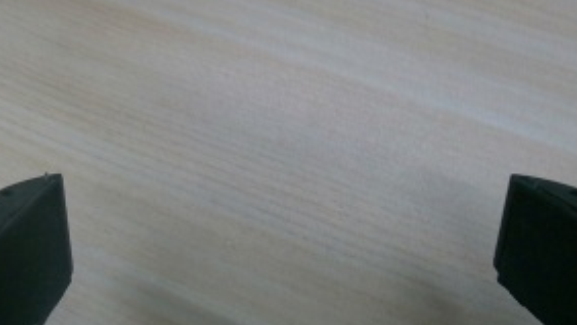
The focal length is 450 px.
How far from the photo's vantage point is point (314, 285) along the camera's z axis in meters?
0.11

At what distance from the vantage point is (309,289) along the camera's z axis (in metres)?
0.11

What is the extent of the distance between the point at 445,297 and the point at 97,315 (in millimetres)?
86

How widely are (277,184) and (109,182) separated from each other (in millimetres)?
47

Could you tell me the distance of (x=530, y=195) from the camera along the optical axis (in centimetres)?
8.3

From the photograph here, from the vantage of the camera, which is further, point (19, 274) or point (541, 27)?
point (541, 27)

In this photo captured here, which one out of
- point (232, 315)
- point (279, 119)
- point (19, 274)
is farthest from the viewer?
point (279, 119)

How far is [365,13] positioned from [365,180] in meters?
0.06

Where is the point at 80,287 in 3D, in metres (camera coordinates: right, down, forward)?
(-0.053, 0.032, 0.109)

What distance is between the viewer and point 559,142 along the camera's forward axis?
131 millimetres

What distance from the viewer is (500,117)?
0.436 ft

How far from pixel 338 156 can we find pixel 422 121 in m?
0.03

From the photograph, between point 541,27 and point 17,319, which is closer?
point 17,319

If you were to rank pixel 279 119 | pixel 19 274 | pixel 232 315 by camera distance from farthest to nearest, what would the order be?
pixel 279 119 > pixel 232 315 > pixel 19 274

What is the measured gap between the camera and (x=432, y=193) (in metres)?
0.12

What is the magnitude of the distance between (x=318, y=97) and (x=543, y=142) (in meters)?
0.06

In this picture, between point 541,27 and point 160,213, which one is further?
point 541,27

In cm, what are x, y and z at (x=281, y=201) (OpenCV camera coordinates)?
(-0.2, 1.0, 12.0)

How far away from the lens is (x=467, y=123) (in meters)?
0.13

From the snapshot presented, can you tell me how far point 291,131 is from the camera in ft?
0.42

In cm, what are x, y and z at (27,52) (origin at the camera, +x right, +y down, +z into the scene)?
(-8.4, -3.5, 13.4)

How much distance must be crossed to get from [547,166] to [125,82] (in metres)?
0.12

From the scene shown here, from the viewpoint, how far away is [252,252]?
4.52 inches
